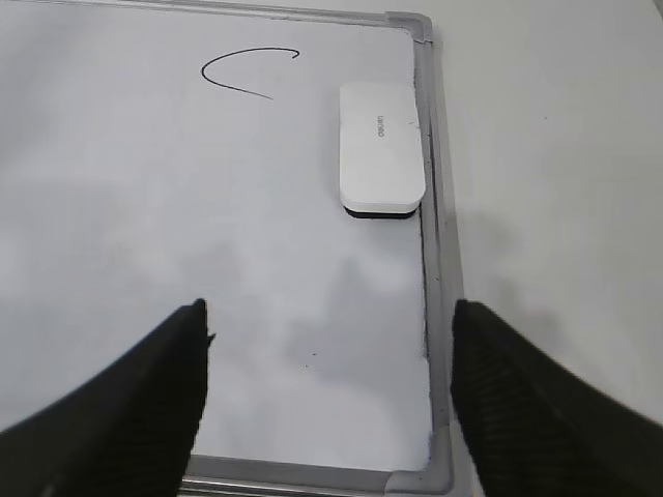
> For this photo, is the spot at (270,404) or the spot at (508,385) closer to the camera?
The spot at (508,385)
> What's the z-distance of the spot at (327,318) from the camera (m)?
About 0.329m
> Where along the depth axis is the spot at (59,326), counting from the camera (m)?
About 0.319m
